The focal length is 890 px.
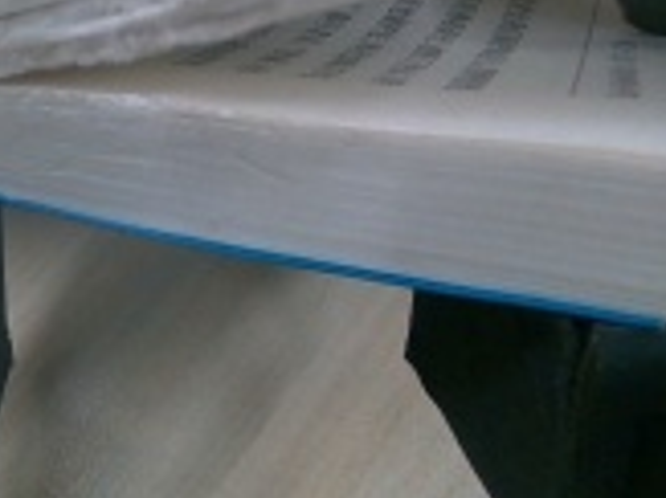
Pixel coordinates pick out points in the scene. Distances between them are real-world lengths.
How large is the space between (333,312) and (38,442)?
0.05 m

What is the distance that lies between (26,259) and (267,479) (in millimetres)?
46

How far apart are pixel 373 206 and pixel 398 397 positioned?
70 millimetres

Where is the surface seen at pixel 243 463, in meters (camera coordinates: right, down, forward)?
(-0.013, 0.030, 0.126)

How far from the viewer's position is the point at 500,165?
0.219 ft

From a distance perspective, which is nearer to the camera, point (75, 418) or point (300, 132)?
point (300, 132)

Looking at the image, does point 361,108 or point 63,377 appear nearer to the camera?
point 361,108

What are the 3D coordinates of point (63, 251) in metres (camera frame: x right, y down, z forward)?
(-0.040, 0.001, 0.128)

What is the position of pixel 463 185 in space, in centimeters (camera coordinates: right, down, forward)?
(0.9, -0.5, 6.9)

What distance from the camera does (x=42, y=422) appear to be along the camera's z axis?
119mm

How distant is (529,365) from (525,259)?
0.01 m

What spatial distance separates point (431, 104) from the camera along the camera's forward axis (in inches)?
2.71

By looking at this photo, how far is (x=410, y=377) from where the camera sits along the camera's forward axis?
13.8 centimetres

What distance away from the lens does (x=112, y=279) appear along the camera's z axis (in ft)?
0.42

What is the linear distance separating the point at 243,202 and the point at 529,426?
3.1 centimetres

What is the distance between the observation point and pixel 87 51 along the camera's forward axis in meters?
0.07

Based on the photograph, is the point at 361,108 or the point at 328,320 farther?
the point at 328,320

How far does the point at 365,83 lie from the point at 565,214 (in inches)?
0.69

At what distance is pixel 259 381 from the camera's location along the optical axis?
0.13 m

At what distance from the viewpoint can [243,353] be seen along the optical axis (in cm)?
13.1

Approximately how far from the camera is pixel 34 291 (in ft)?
0.41
